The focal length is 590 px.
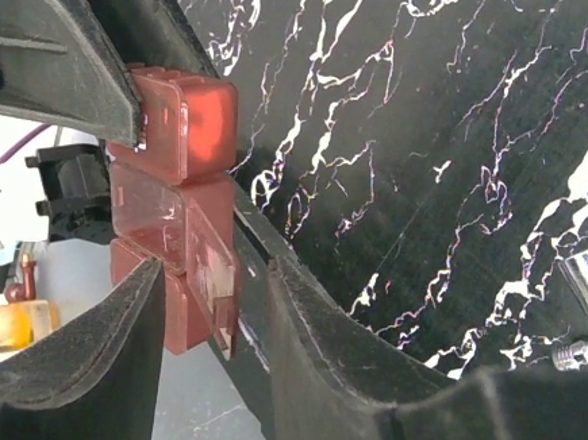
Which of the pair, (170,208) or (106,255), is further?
(106,255)

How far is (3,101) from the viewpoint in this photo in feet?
0.597

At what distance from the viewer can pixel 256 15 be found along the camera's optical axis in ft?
1.619

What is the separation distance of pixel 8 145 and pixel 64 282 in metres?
0.365

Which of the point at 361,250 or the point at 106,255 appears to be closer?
the point at 361,250

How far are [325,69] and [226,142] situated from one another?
29.3cm

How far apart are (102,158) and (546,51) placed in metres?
0.370

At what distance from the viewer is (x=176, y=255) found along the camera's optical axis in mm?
172

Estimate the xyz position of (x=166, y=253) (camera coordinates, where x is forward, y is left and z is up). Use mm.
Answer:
(175, 39, -10)

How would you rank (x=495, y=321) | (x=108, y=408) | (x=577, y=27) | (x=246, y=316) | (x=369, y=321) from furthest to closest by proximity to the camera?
(x=246, y=316), (x=369, y=321), (x=495, y=321), (x=577, y=27), (x=108, y=408)

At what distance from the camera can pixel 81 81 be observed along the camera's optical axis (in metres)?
0.163

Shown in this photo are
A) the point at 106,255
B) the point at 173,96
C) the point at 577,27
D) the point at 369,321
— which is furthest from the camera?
the point at 106,255

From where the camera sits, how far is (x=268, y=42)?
0.484 metres

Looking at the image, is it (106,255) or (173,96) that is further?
(106,255)

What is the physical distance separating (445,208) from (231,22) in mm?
267

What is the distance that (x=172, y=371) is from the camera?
628 mm

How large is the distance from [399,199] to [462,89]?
8.1 centimetres

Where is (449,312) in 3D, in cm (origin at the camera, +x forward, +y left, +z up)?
(37.9, -9.4, -5.7)

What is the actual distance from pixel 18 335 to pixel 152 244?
776 mm

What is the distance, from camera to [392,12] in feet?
1.285

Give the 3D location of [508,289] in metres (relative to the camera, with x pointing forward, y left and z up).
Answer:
(0.350, -0.120, -0.039)

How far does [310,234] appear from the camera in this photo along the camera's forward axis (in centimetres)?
46.4

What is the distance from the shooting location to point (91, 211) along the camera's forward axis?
1.642ft
